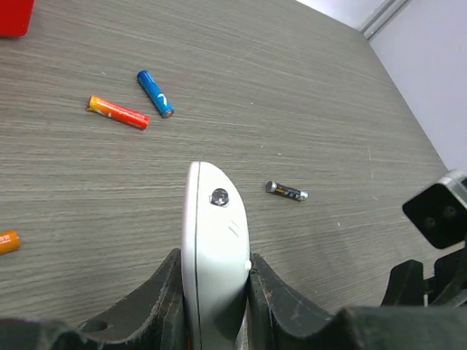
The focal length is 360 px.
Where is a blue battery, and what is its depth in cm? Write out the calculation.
Pixel: (155, 93)
Opposite edges: (139, 71), (170, 116)
Span in pixels = √((170 - 139)² + (116 - 71)²) = 55 px
True span ≈ 4.5 cm
Depth = focal length × true span / span in pixels = 360 × 4.5 / 55 = 29.5 cm
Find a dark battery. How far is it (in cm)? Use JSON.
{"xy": [286, 191], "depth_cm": 31.6}
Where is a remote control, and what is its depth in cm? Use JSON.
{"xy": [212, 212], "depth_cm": 9.8}
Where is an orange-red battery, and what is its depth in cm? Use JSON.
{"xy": [118, 112], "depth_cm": 25.3}
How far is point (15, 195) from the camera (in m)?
0.195
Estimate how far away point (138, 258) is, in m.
0.218
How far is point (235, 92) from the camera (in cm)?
36.2
